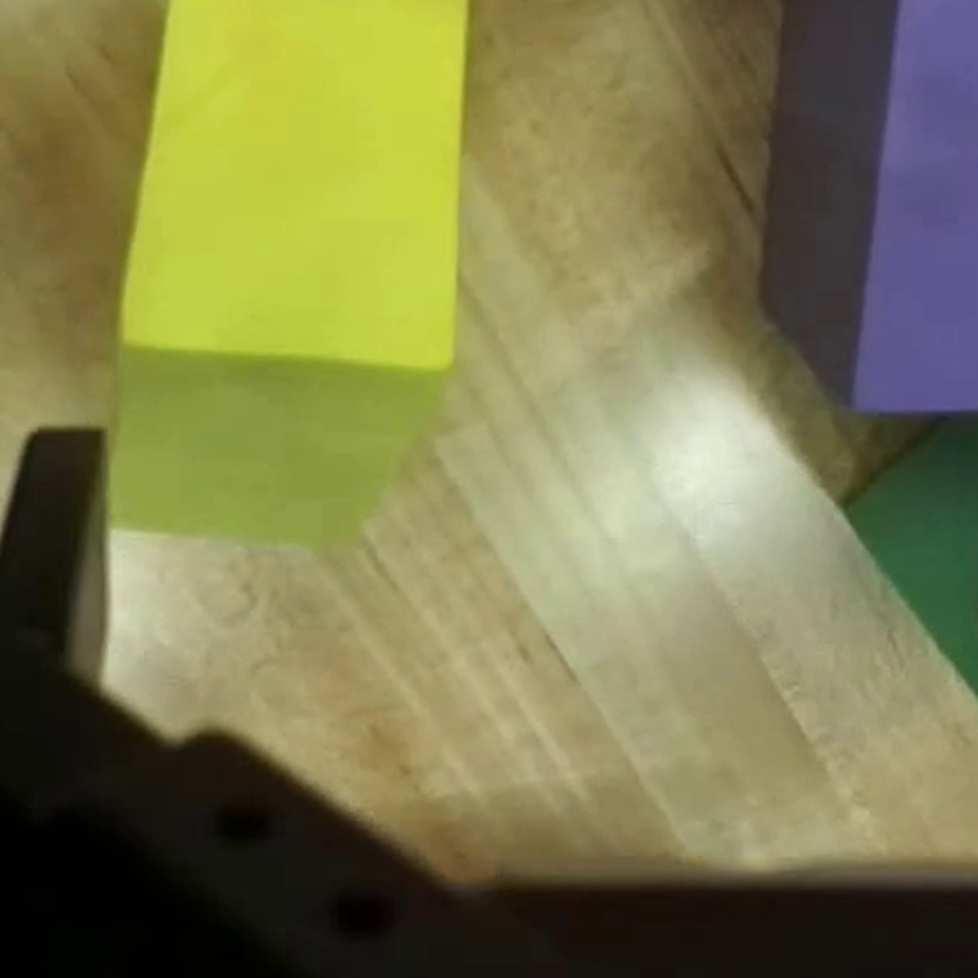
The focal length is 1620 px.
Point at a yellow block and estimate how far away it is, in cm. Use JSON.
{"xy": [295, 233], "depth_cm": 18.7}
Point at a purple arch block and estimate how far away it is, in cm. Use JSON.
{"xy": [963, 299], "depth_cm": 19.5}
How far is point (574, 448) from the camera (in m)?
0.244
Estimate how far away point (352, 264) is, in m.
0.186
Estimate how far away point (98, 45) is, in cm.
22.3
